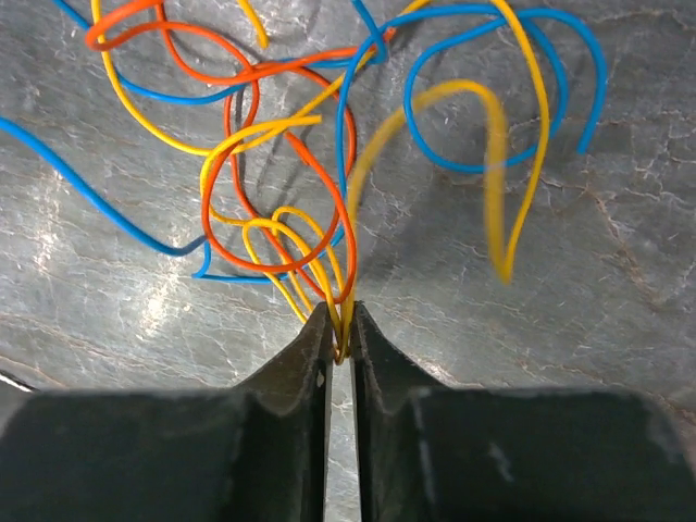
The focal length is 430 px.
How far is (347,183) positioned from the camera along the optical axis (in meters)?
0.138

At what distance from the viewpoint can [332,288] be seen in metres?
0.162

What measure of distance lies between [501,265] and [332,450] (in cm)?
13.7

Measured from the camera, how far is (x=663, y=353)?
0.150 metres

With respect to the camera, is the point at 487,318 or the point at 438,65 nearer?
the point at 438,65

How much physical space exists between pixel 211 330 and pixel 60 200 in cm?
7.9

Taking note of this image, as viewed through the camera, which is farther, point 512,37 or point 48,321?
point 48,321

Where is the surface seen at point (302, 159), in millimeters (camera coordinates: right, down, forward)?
(-14, -33, 136)

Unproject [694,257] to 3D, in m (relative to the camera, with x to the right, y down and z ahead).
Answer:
(0.107, -0.001, 0.129)

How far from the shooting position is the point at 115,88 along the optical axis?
0.133 meters

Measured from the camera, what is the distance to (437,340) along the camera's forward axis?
166mm

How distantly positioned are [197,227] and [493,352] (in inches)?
4.83

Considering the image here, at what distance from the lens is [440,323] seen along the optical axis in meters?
0.161

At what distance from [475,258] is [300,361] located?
0.254 ft

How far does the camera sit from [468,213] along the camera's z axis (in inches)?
5.34

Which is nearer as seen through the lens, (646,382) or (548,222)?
(548,222)

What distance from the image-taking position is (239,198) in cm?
14.7

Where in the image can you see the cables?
(273, 163)
